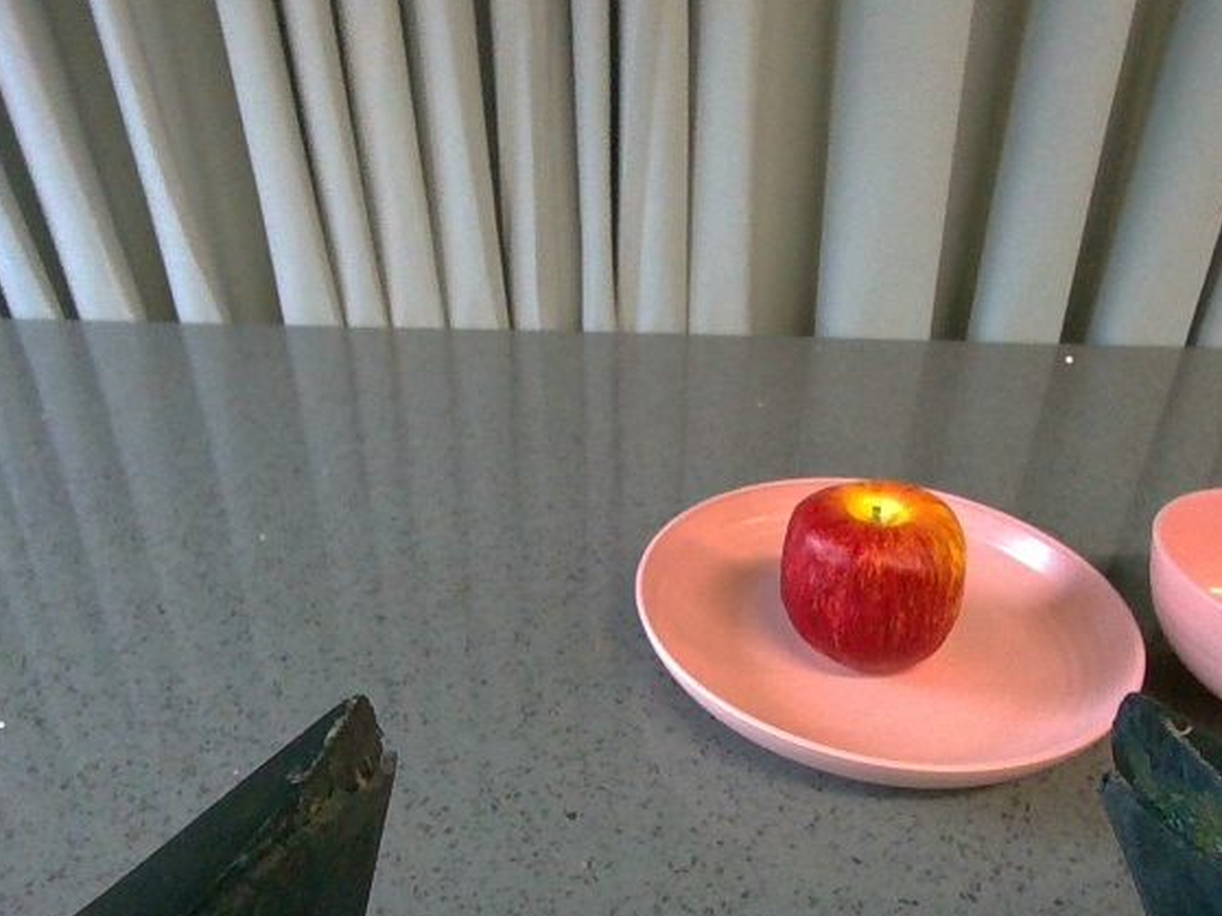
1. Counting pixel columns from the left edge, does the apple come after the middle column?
yes
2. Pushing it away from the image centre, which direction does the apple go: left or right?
right
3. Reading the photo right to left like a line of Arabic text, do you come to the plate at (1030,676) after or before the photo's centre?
before
